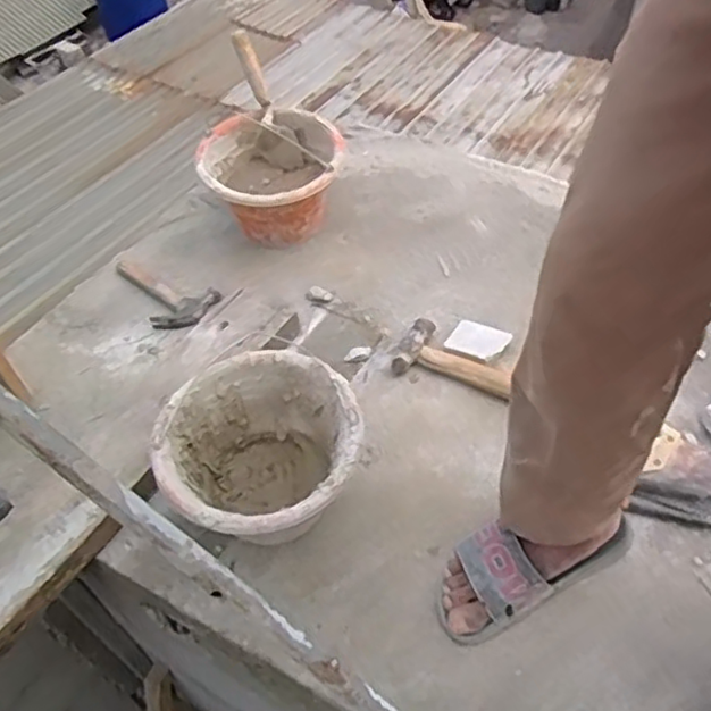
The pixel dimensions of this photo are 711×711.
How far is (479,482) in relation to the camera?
100.8 cm

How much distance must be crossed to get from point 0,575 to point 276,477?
36.5 cm

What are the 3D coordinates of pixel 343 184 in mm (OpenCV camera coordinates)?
(-24, -343, 1445)

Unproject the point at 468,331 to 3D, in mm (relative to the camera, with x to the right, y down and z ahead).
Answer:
(183, -39, 1164)

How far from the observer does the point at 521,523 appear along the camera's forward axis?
0.83 metres

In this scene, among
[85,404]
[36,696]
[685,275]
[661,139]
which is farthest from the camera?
[36,696]

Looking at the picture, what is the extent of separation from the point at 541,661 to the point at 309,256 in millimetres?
788

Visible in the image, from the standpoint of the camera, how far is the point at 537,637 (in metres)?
0.86

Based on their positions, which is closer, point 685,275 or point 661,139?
point 661,139

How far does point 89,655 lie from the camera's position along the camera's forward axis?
1.64 metres

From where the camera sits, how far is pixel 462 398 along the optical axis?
109.4 cm

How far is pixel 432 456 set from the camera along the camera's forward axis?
3.445 feet

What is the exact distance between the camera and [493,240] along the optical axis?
4.250 ft

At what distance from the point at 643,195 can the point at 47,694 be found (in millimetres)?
1628

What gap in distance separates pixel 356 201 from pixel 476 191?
0.23m

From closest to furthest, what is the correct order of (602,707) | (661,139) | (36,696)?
1. (661,139)
2. (602,707)
3. (36,696)

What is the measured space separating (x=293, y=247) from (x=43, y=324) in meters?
0.46

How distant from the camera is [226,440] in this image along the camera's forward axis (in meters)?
1.01

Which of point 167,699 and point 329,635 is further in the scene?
point 167,699

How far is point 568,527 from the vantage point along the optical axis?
0.81 m

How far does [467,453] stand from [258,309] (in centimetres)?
41.2

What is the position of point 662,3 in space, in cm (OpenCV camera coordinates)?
(19.6, -22.5, 46.0)

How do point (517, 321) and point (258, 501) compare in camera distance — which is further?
point (517, 321)
